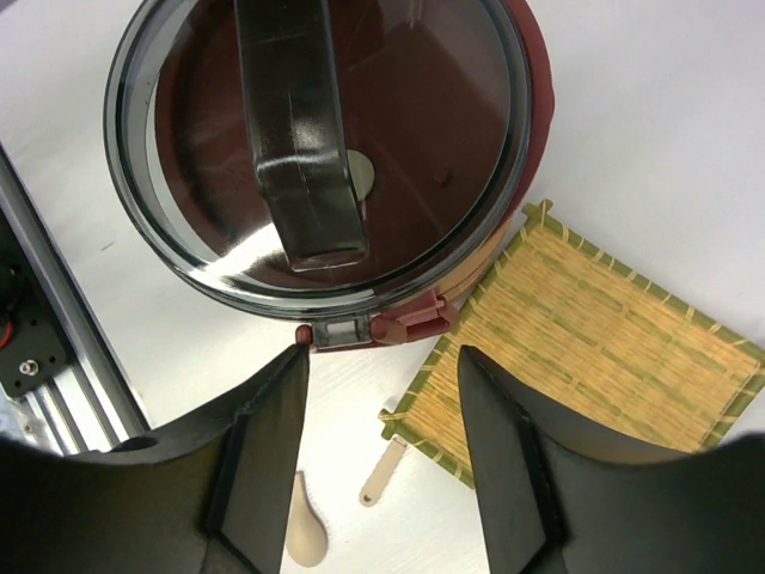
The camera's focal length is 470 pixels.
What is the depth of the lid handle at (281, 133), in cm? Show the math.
True size ~ 2.3 cm
Edges: (249, 139), (342, 124)
Apparent size = sqrt((342 - 249)**2 + (139 - 124)**2) = 94 px
Depth = focal length * true size / apparent size = 470 * 2.3 / 94 = 11.5 cm
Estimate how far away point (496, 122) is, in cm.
16.7
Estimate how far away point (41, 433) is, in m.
0.421
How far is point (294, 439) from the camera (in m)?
0.130
